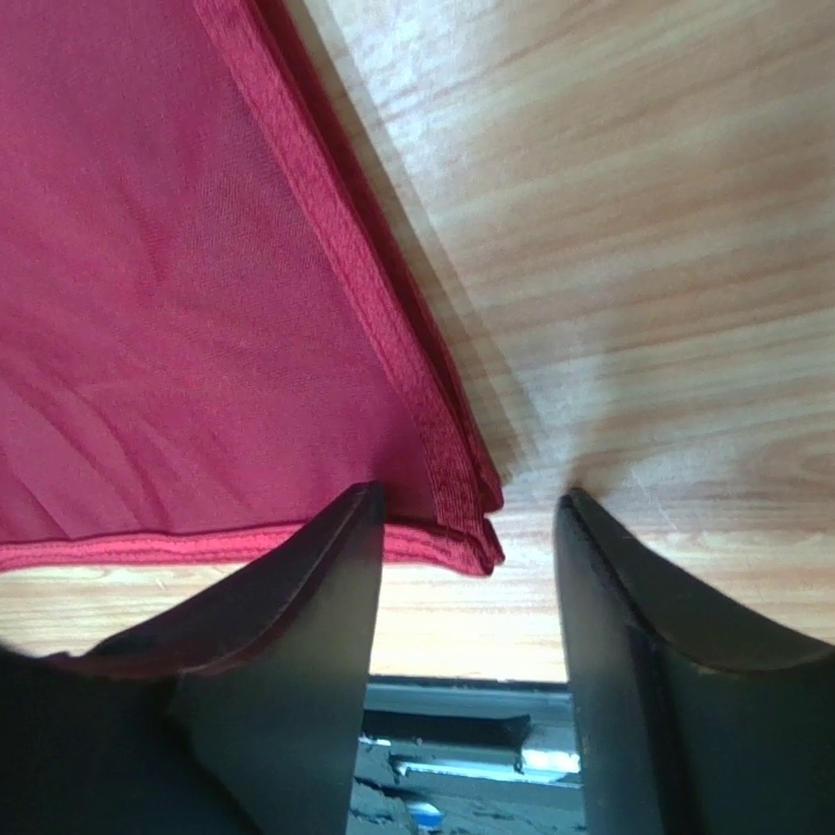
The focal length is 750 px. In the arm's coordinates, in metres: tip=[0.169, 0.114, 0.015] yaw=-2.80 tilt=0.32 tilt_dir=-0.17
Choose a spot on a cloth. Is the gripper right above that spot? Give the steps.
Cloth: at (94, 351)
Where the gripper would land: (466, 501)
Offset right in the image ~ -0.082 m
Offset up in the image ~ 0.019 m
Image right, in the arm's axes = (cos(yaw), sin(yaw)) = (cos(-2.80), sin(-2.80)) = (-0.942, -0.335)
Image up, in the arm's axes = (-sin(yaw), cos(yaw)) = (0.335, -0.942)
Move = offset right * image right + offset up * image up = -0.082 * (-0.942, -0.335) + 0.019 * (0.335, -0.942) = (0.084, 0.010) m
Goal = tip + move = (0.169, 0.114) + (0.084, 0.010) = (0.253, 0.124) m
Distance to move = sqrt(0.084**2 + 0.010**2) = 0.085 m
Lined up (within 0.02 m)? 0.085 >= 0.02, so no
